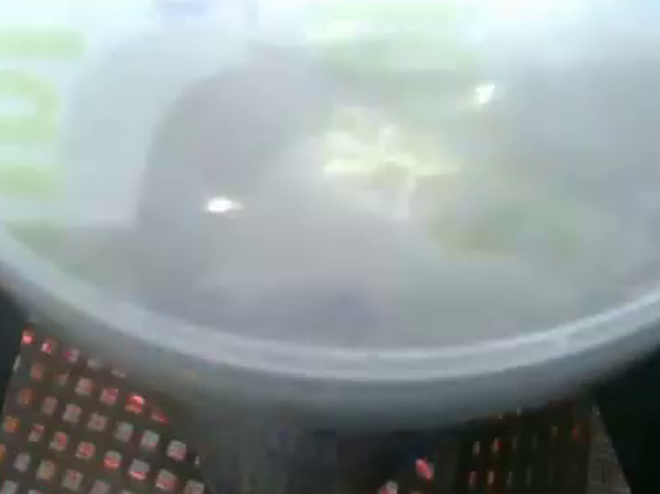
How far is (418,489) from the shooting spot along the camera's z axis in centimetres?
23.5

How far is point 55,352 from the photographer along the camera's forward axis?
0.243 meters

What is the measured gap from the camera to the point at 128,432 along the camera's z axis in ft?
0.770

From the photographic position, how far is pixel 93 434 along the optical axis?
0.233m

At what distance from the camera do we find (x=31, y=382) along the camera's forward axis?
23.8 centimetres

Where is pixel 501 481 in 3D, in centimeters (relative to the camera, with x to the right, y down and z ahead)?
(5.5, 7.7, 21.2)

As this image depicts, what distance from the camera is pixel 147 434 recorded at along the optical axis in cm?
23.5

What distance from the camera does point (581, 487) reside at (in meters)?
0.174

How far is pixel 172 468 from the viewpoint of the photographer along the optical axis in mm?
230

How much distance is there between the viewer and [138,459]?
0.231m
